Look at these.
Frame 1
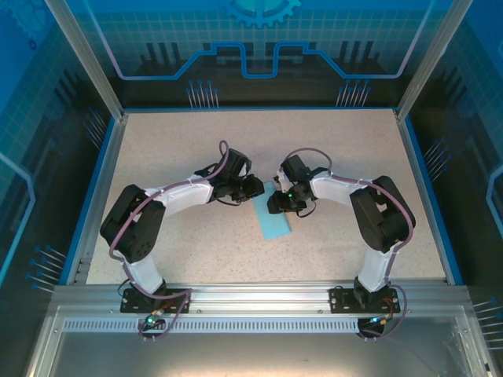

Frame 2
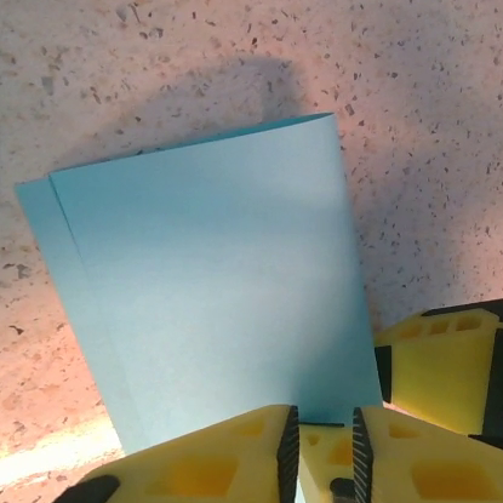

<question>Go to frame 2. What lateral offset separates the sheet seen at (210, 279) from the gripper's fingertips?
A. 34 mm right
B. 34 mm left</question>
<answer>B.</answer>
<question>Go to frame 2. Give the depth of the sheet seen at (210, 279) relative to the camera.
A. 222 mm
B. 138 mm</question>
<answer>B.</answer>
